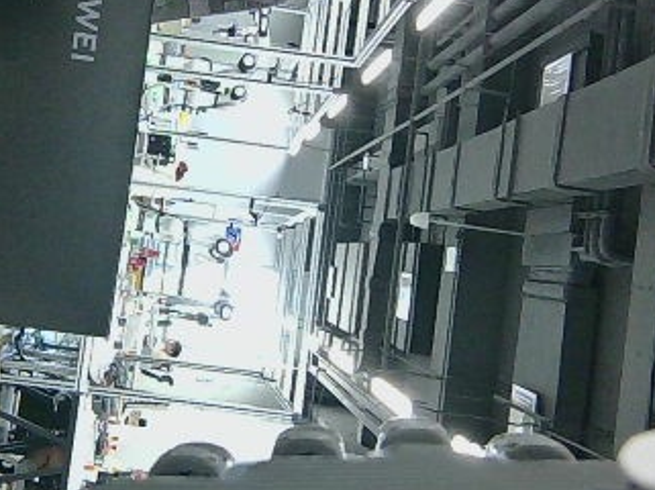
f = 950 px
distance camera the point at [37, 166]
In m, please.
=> 0.72
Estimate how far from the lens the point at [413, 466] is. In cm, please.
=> 12
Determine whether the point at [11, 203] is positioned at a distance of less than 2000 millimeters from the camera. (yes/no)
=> Yes.
